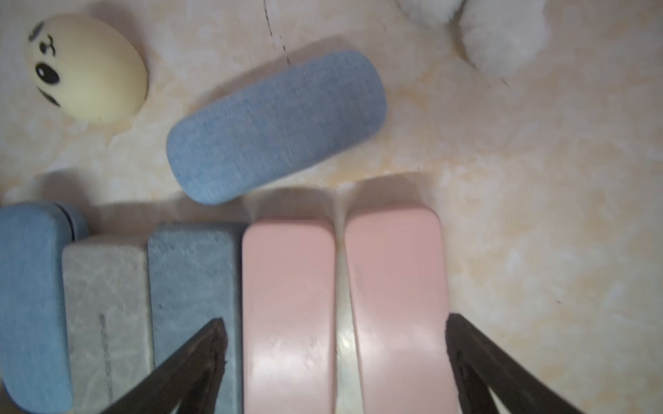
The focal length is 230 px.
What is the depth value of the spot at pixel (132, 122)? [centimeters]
20.3 centimeters
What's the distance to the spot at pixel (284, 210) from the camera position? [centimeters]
19.9 centimeters
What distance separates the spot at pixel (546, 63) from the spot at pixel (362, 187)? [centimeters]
17.1 centimeters
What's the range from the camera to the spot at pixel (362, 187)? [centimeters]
19.6 centimeters
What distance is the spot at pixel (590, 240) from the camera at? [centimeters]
18.8 centimeters
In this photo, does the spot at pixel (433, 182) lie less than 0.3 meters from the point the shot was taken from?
yep
